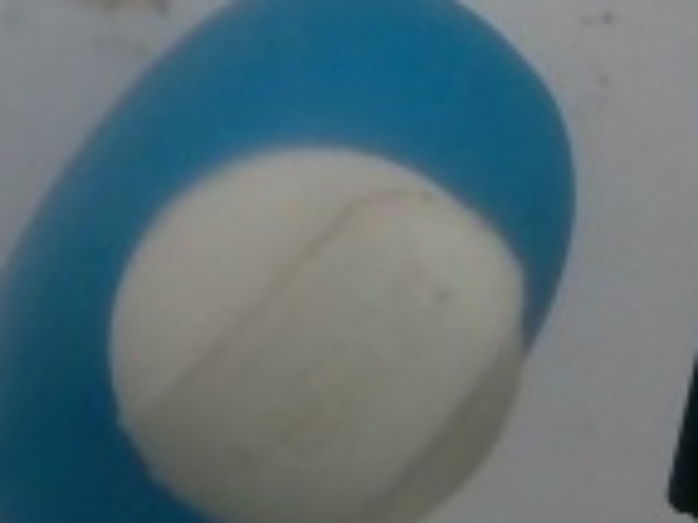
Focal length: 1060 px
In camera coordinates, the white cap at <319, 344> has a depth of 8 cm.
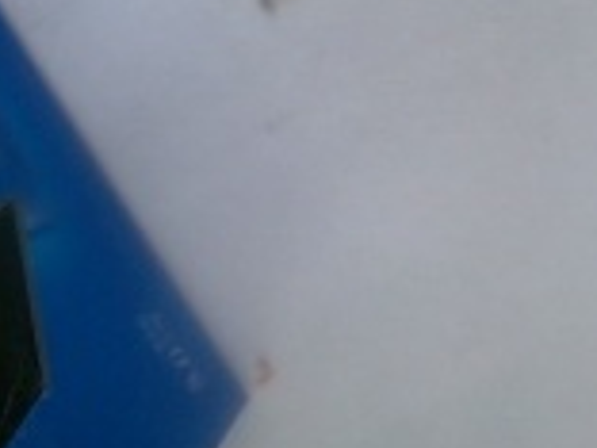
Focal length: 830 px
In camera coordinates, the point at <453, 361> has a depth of 30 cm.
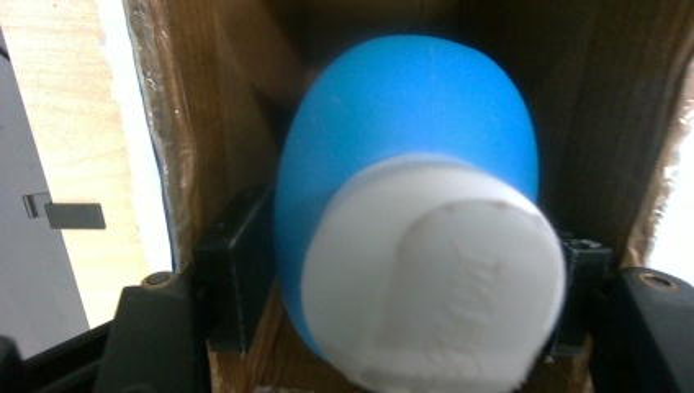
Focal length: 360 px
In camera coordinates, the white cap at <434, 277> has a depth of 6 cm.
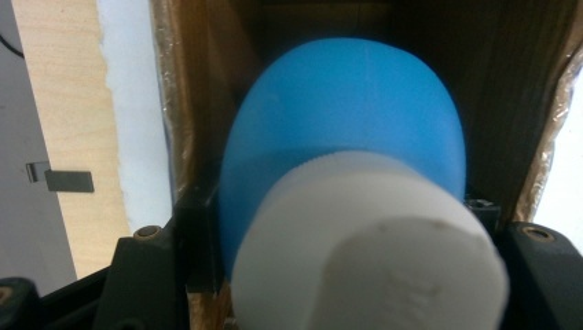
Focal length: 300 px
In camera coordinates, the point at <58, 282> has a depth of 112 cm.
